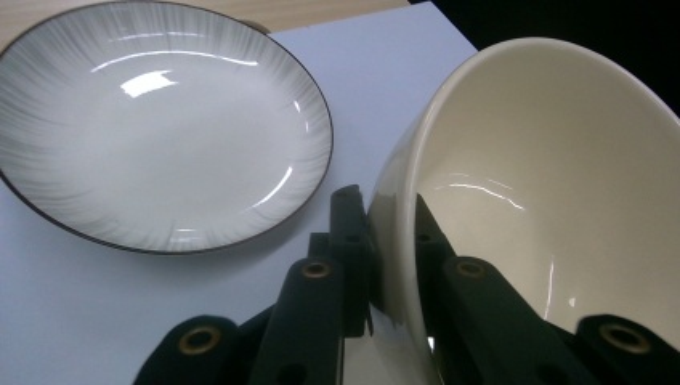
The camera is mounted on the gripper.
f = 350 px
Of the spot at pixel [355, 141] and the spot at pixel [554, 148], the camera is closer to the spot at pixel [554, 148].
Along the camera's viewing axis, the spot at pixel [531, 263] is 12.4 cm out.
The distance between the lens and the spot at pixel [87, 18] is 20.9 cm.
